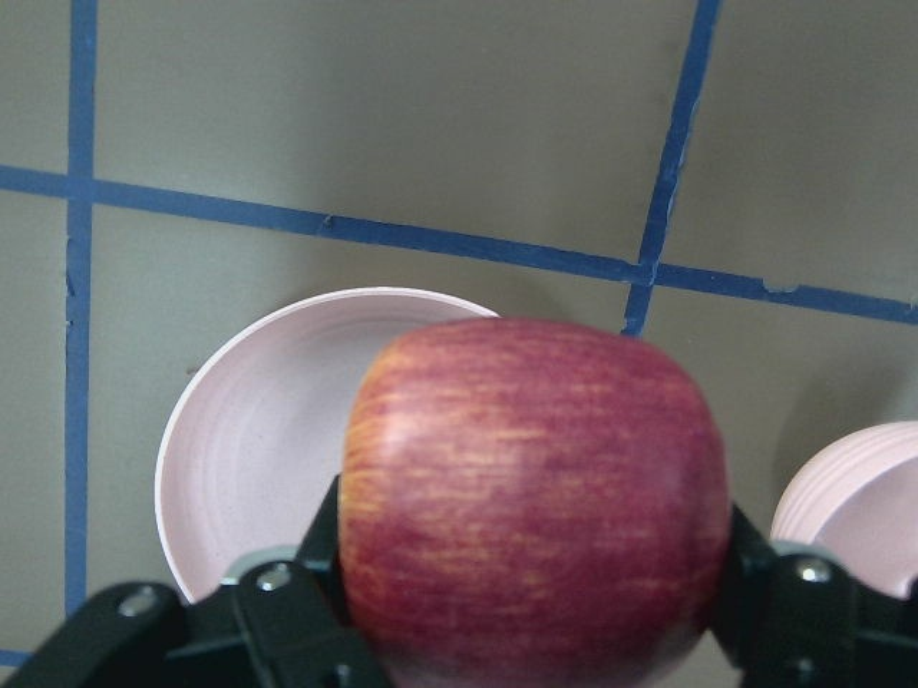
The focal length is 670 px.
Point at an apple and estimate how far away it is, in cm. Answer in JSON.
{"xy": [534, 526], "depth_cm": 11.7}
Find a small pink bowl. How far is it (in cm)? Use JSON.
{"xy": [253, 437], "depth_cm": 29.8}
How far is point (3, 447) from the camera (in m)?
0.301
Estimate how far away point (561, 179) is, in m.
0.281
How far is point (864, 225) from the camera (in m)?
0.293
